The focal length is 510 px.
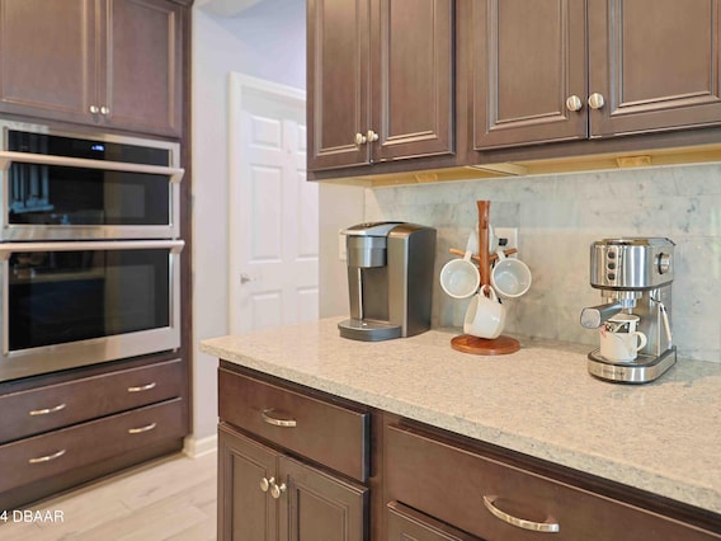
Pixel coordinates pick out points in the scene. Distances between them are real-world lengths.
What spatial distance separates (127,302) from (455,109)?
1.96 meters

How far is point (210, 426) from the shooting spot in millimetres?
2937

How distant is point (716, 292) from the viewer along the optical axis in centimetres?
123

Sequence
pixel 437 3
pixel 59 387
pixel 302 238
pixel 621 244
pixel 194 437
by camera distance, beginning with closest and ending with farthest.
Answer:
pixel 621 244, pixel 437 3, pixel 59 387, pixel 194 437, pixel 302 238

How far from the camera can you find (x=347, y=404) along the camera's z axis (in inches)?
44.9

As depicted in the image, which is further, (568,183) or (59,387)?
(59,387)

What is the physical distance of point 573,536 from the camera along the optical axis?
0.79 metres

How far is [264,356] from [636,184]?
108cm

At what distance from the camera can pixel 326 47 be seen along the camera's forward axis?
163 centimetres

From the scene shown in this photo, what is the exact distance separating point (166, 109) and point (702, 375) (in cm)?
259

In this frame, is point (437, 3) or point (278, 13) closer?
point (437, 3)

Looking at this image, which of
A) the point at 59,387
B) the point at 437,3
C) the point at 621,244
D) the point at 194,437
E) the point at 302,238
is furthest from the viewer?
the point at 302,238

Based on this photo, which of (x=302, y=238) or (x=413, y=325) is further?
(x=302, y=238)

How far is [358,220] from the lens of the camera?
202 cm

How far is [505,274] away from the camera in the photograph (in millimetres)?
1440

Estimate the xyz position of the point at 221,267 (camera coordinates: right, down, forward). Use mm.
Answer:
(-802, -18, 2960)

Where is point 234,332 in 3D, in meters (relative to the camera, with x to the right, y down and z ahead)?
(-0.75, 0.37, 3.05)

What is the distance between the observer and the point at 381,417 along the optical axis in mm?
1082

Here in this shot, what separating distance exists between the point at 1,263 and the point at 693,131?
2458mm

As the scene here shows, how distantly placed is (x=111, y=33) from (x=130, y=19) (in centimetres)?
14

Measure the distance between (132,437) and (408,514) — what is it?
2051 millimetres

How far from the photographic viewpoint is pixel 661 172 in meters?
1.29

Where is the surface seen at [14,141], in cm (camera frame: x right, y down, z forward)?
(-146, -54, 217)
